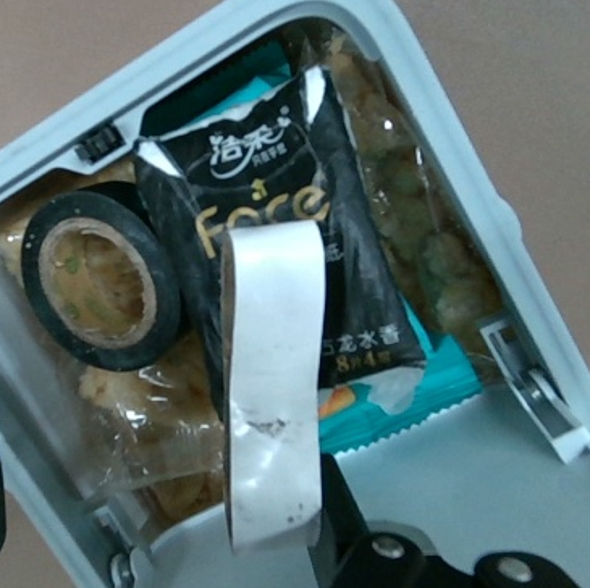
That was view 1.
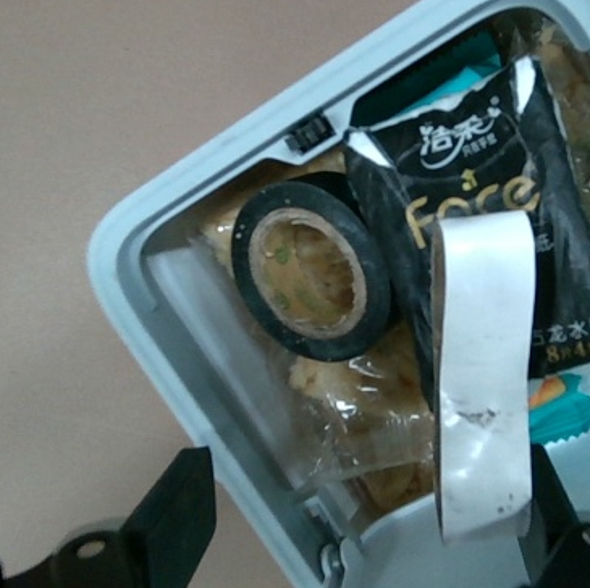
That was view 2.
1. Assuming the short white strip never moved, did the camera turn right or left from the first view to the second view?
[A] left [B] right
[A]
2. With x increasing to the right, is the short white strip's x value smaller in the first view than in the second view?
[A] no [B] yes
[B]
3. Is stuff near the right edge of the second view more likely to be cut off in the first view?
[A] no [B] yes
[A]
